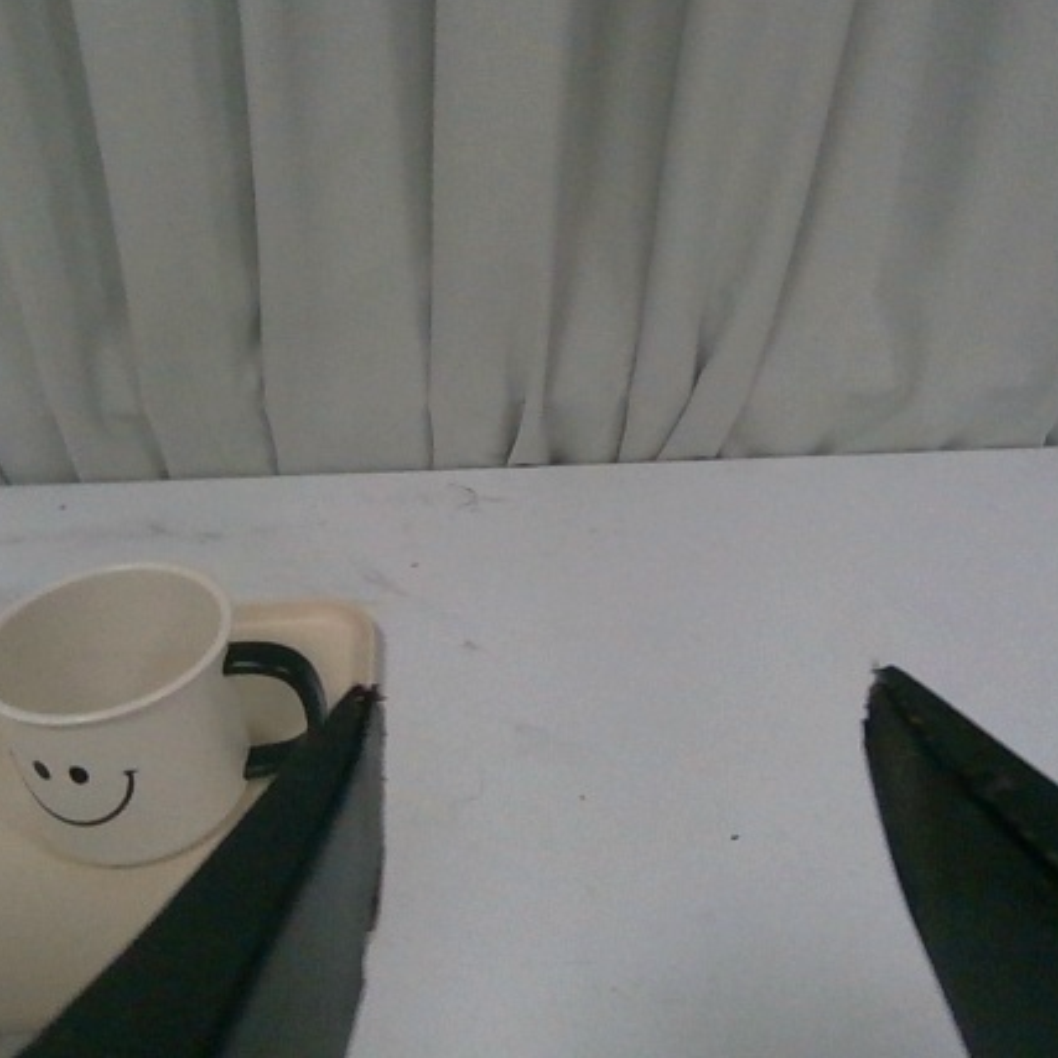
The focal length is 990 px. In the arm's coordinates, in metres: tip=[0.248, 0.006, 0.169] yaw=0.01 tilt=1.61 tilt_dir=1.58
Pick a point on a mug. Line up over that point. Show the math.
Mug: at (107, 712)
Where the gripper would land: below the picture
Offset right in the picture ≈ -0.143 m
Offset up in the picture ≈ 0.177 m
Picture right, in the arm's axes = (cos(yaw), sin(yaw)) = (cos(0.01), sin(0.01)) = (1.000, 0.010)
Picture up, in the arm's axes = (-sin(yaw), cos(yaw)) = (-0.010, 1.000)
Move = offset right × picture right + offset up × picture up = -0.143 × (1.000, 0.010) + 0.177 × (-0.010, 1.000) = (-0.145, 0.176) m
Target = tip + move = (0.248, 0.006) + (-0.145, 0.176) = (0.103, 0.182) m
Distance to move = √((-0.145)² + 0.176²) = 0.228 m
Lined up already (within 0.02 m)? 0.228 ≥ 0.02, so no
